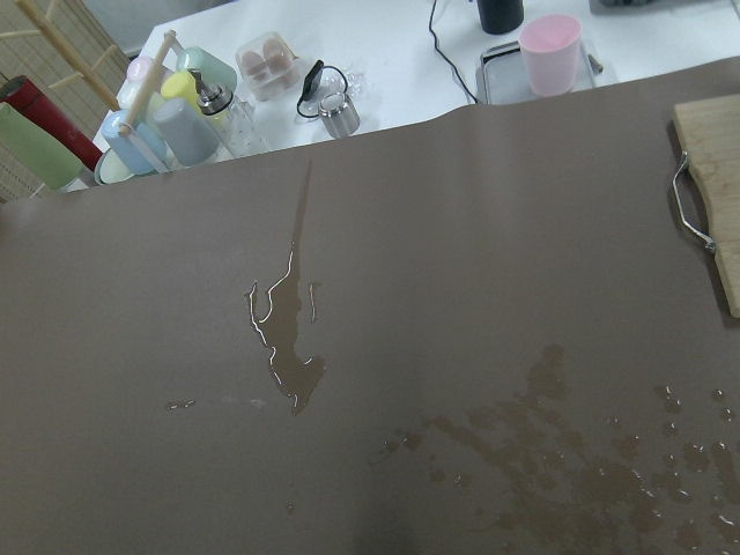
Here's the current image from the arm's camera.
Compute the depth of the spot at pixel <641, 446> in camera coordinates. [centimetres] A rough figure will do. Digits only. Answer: 41
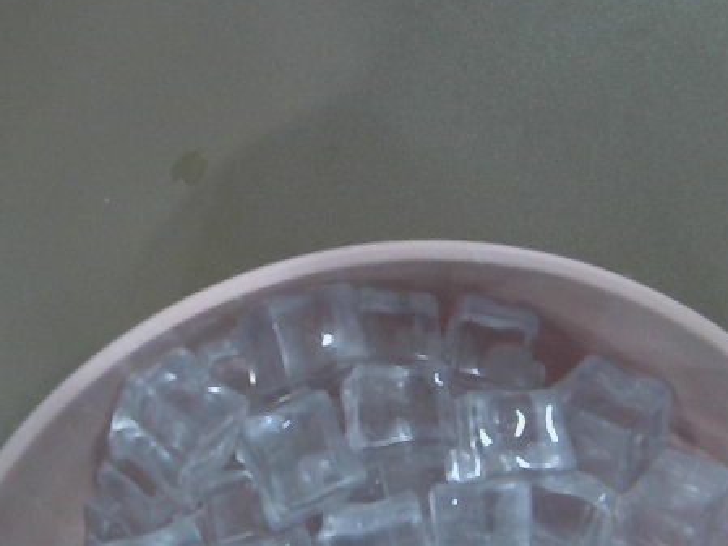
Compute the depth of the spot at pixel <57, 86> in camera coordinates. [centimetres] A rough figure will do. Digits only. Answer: 22
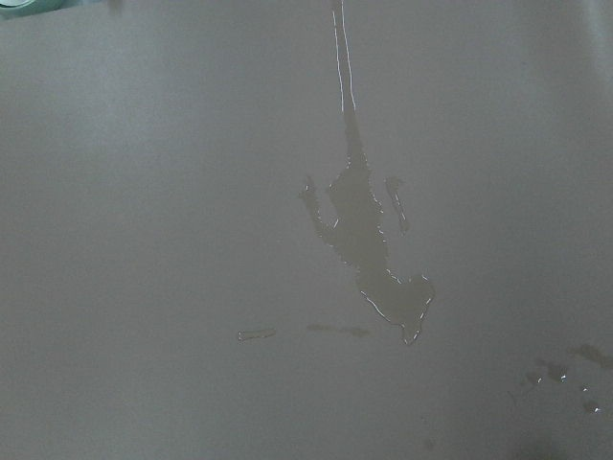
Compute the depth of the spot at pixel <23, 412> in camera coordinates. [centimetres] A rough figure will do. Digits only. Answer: 46
